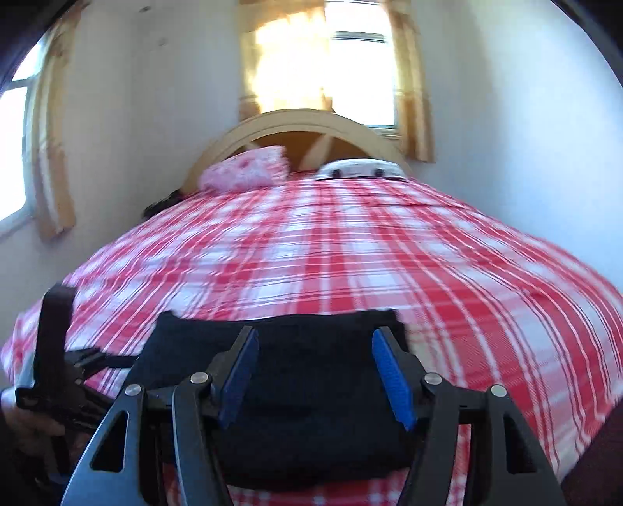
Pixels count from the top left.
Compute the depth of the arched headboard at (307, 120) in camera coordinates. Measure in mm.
The arched headboard at (307, 120) sits about 1566 mm away.
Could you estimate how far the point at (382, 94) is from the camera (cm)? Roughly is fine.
Maybe 155 cm.
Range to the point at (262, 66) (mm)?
1371 mm.
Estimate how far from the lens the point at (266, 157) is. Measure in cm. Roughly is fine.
The camera is 132 cm from the point at (266, 157).
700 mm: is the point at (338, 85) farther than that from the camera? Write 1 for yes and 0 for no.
1
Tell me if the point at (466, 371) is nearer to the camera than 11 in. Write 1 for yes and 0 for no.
1
